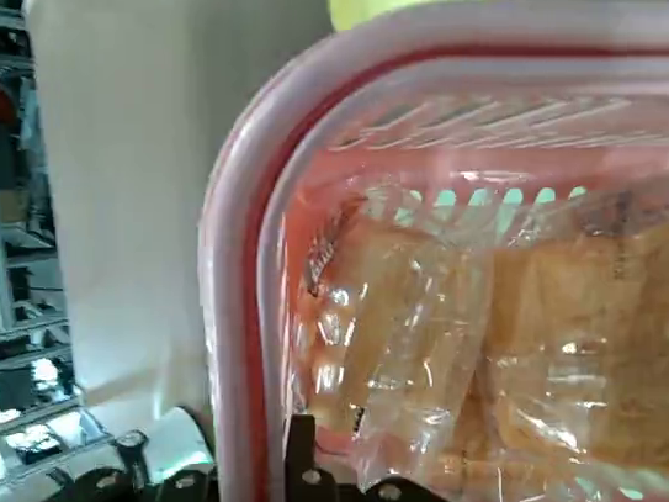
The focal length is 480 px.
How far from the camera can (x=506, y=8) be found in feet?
0.256

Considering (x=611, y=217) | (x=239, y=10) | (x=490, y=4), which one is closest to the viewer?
(x=490, y=4)

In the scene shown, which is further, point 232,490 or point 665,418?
point 665,418

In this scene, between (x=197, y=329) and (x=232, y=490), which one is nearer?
(x=232, y=490)

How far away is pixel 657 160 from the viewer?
0.730 ft

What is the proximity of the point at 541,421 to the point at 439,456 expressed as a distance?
0.193ft

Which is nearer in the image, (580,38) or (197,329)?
(580,38)

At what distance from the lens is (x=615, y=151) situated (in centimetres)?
22.0

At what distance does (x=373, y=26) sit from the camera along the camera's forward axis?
0.080 m

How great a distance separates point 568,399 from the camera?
24.9 centimetres

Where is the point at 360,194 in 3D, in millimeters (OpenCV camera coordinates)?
(12, -28, 236)

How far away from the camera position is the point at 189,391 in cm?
79.7

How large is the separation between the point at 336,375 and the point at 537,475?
0.105 metres

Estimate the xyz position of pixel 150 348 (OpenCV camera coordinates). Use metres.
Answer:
(-0.346, 0.184, 0.877)

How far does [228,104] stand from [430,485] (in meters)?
0.557

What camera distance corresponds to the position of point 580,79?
82mm

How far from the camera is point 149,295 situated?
85.5cm

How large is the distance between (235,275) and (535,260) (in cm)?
20.0

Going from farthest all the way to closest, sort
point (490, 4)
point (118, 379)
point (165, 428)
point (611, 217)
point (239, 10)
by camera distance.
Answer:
point (118, 379), point (165, 428), point (239, 10), point (611, 217), point (490, 4)

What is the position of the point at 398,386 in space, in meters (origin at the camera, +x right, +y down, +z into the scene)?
(0.034, 0.072, 0.252)

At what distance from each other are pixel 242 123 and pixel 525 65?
1.92 inches

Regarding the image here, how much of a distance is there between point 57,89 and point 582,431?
3.881 ft

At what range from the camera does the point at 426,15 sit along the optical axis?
0.079 m
